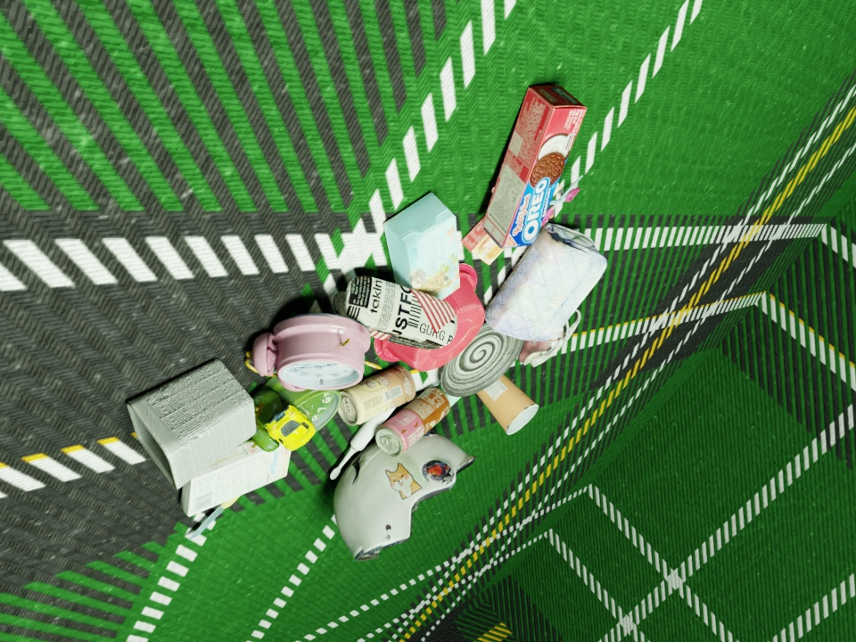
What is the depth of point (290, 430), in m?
1.030
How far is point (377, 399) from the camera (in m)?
1.215
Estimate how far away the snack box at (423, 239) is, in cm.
104.5
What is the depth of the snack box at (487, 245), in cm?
114.7
